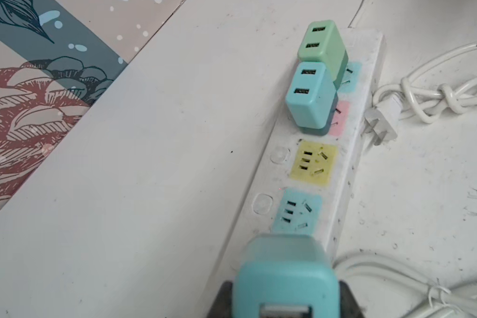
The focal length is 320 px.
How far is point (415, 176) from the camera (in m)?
0.258
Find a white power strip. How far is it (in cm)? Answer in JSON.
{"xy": [315, 218], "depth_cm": 23.8}
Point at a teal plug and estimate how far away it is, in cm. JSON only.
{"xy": [286, 284], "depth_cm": 7.4}
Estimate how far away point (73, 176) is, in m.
0.412
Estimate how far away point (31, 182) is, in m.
0.438
